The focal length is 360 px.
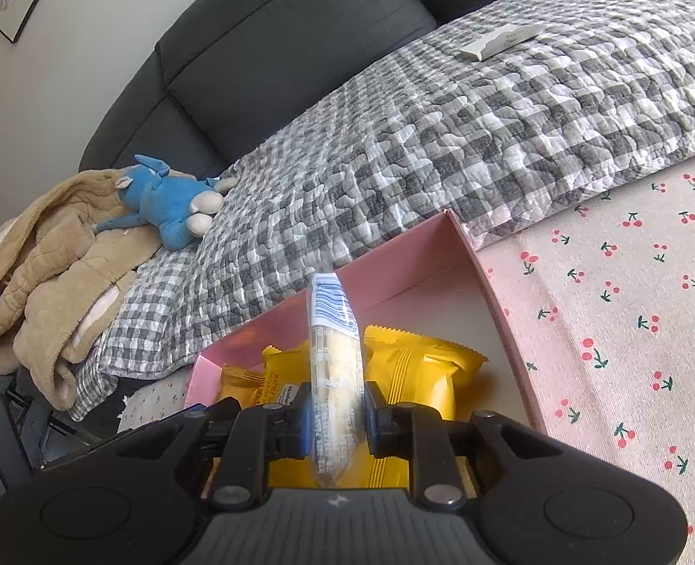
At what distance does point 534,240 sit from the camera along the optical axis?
219mm

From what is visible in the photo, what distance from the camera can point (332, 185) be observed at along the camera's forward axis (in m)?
0.315

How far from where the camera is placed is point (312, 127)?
0.537 m

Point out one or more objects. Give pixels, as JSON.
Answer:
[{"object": "clear sandwich-biscuit packet", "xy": [334, 359]}]

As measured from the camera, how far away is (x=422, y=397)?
0.152m

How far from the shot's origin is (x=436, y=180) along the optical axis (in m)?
0.247

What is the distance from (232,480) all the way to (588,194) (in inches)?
9.69

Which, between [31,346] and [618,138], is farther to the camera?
[31,346]

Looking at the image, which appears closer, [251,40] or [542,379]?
[542,379]

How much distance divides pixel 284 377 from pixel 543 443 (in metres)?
0.161

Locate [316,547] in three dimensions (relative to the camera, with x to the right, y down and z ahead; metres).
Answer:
(-0.004, 0.038, 0.041)

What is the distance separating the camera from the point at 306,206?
32.5 centimetres

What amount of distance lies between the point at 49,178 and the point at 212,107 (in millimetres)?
986

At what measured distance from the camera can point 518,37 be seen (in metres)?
0.260

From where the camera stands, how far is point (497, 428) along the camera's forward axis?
78 millimetres

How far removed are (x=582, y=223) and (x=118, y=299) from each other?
75.9cm

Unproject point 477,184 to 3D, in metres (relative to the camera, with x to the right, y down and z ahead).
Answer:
(0.090, -0.069, 0.232)

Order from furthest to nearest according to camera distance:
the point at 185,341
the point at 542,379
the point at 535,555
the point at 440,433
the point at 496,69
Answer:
the point at 185,341 > the point at 496,69 > the point at 542,379 > the point at 440,433 > the point at 535,555
